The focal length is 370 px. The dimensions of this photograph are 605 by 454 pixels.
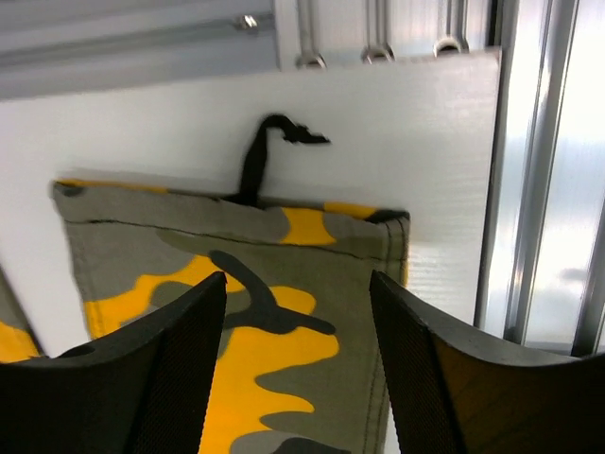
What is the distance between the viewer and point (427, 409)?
8.1 cm

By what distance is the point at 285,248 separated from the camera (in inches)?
7.07

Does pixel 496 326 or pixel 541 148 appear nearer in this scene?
pixel 541 148

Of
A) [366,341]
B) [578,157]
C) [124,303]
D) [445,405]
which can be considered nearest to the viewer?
[445,405]

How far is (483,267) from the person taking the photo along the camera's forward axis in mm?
165

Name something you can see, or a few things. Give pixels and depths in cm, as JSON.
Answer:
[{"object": "black drawstring", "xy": [260, 156], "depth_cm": 16.8}]

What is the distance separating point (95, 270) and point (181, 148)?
94mm

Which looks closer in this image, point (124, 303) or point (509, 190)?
point (509, 190)

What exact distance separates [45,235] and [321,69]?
0.183 metres

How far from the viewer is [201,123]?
0.550 ft

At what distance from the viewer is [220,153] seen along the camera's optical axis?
0.171 metres

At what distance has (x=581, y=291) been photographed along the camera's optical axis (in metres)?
0.158

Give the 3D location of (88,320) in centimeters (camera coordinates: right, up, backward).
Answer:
(-13.2, -5.7, -22.7)

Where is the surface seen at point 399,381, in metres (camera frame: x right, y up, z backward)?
(0.028, -0.044, -0.104)

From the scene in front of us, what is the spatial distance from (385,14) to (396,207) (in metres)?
0.080

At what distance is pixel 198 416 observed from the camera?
0.107 meters

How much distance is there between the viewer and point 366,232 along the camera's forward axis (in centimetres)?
16.7

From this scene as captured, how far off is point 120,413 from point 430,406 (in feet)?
0.202
